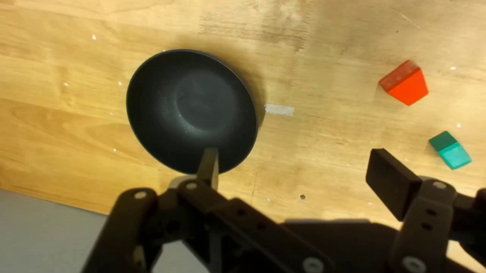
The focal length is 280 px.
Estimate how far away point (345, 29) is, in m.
0.336
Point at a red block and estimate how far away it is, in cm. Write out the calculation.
Position in the image: (402, 83)
Edge pixels: (394, 69), (417, 100)
Apparent size = sqrt((417 - 394)^2 + (100 - 69)^2) = 39 px
Real size: about 4.6 cm
Distance from the camera = focal length * real size / apparent size = 280 * 4.6 / 39 = 33.0 cm
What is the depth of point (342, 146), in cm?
40.4
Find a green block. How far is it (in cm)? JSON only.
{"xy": [453, 154], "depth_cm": 35.5}
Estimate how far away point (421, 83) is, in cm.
32.7
